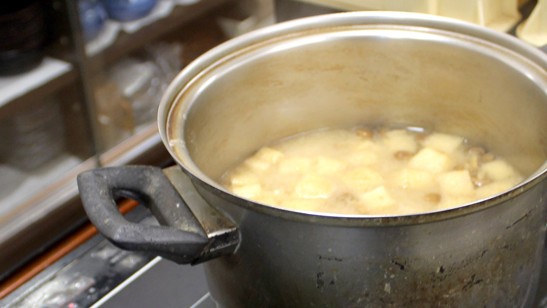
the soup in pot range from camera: 28.1 inches.
